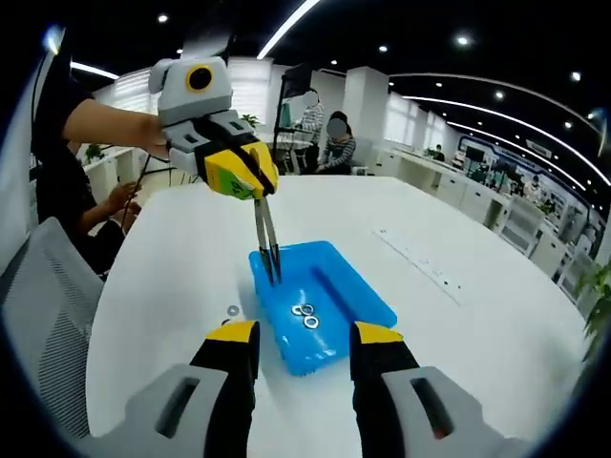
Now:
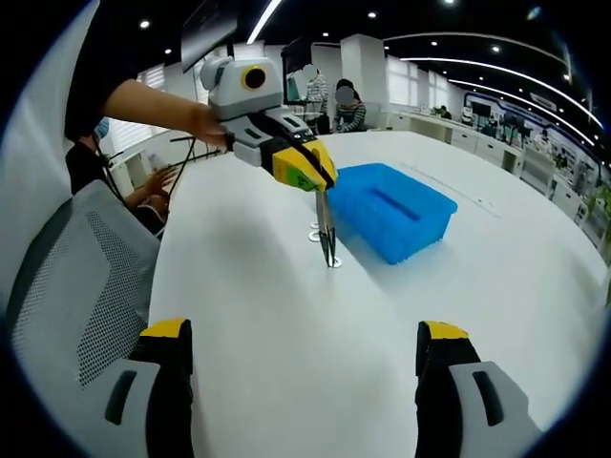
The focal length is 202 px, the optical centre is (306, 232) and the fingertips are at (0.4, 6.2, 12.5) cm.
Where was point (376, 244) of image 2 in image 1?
[288, 351]
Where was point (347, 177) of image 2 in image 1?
[292, 256]
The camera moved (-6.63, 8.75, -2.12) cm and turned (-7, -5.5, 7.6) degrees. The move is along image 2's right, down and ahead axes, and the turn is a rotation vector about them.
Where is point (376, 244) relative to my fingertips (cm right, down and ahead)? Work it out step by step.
In image 1: (288, 351)
Lens distortion: too large to triangulate
Estimated depth ≈ 21.8 cm
Right of the camera ≈ 7.9 cm
Down from the camera ≈ 1.4 cm
Offset = (right, down, depth) - fingertips = (7.9, 1.4, 21.8) - (0.4, 6.2, 12.5) = (7.5, -4.8, 9.3) cm
If I closed now, would that point be between the fingertips? no
